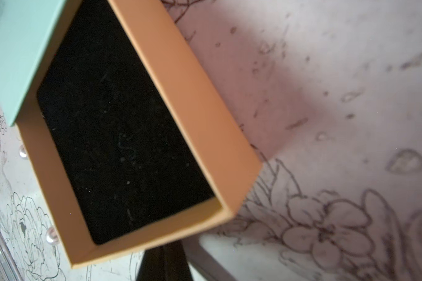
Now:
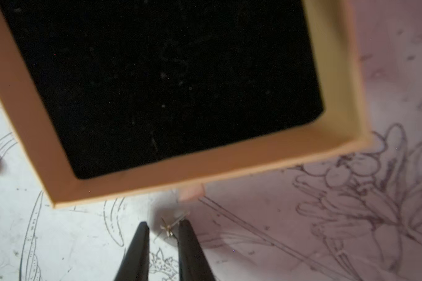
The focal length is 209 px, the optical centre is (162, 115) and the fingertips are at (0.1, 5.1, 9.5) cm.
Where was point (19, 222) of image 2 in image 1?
[81, 279]
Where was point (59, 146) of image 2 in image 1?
[81, 217]
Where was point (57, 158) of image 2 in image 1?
[78, 228]
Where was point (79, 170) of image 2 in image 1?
[95, 238]
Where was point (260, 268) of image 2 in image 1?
out of view
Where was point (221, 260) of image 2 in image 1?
out of view
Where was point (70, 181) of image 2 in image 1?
[88, 246]
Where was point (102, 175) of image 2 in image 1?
[107, 241]
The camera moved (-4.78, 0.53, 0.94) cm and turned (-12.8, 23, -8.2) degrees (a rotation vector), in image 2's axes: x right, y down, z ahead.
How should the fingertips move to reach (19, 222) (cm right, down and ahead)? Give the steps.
Match in image 1: (81, 279)
Lens distortion: small
With the camera's turn undone = (81, 279) rotated by (12.8, -23, 8.2) degrees = (-42, 228)
Parallax in x = -42 - 19 = -61 px
Pixels from centre = -42 - 162 = -204 px
Depth = (focal length × move right - pixels from centre × move ahead) / parallax = (209 × (-4.78) - (-204) × 0.94) / (-61) = (-999.02 - (-191.76)) / (-61) = -807.26 / (-61) = 13.2 cm
Right of the camera ≈ -9.0 cm
Down from the camera ≈ 6.4 cm
Offset = (right, down, depth) - fingertips = (-9.0, 6.4, 13.2) - (0.1, 5.1, 9.5) = (-9.1, 1.3, 3.7) cm
Between the fingers? no
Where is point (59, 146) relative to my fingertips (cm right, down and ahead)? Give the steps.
Match in image 1: (81, 217)
Lens distortion: small
With the camera's turn undone = (81, 217) rotated by (12.8, -23, 8.2) degrees = (-42, 163)
Parallax in x = -42 - 59 = -101 px
Pixels from centre = -42 - 162 = -204 px
Depth = (focal length × move right - pixels from centre × move ahead) / parallax = (209 × (-4.78) - (-204) × 0.94) / (-101) = (-999.02 - (-191.76)) / (-101) = -807.26 / (-101) = 8.0 cm
Right of the camera = (x - centre x) × depth / focal length = (59 - 162) × 8.0 / 209 = -3.9 cm
Down from the camera = (y - centre y) × depth / focal length = (146 - 115) × 8.0 / 209 = 1.2 cm
Offset = (right, down, depth) - fingertips = (-3.9, 1.2, 8.0) - (0.1, 5.1, 9.5) = (-4.0, -3.9, -1.5) cm
Between the fingers? no
